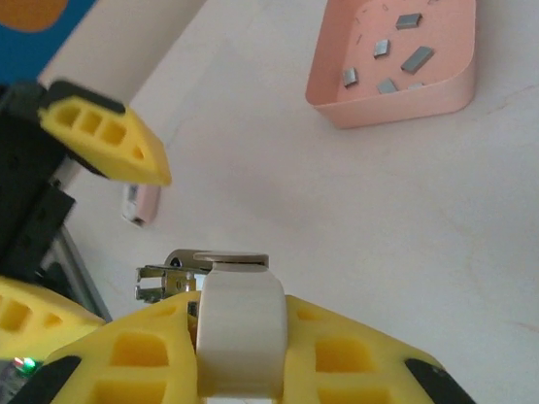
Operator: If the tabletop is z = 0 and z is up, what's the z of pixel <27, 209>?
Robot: about 19.0 centimeters
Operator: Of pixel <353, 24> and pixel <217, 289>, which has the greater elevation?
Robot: pixel <217, 289>
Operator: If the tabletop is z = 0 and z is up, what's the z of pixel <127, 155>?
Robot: about 18.7 centimeters
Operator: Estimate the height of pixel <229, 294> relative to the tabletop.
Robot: about 20.8 centimeters
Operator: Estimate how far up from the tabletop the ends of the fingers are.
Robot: about 18.5 centimeters
